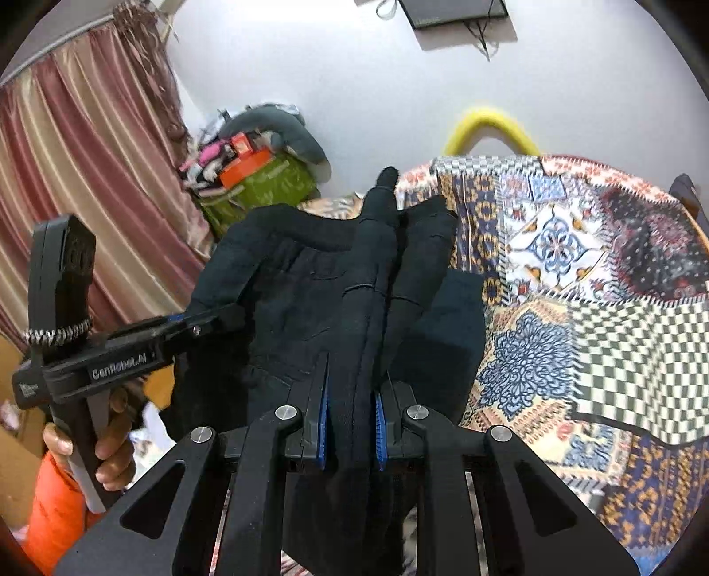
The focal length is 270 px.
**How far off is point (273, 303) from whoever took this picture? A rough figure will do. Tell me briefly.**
Point (273, 303) is at a depth of 191 mm.

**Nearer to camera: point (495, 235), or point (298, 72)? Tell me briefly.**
In the depth comparison of point (495, 235) and point (298, 72), the closer one is point (495, 235).

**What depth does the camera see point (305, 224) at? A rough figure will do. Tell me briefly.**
In camera coordinates, point (305, 224) has a depth of 207 mm.

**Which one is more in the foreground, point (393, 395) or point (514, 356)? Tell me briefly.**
For point (393, 395) versus point (514, 356), closer to the camera is point (393, 395).

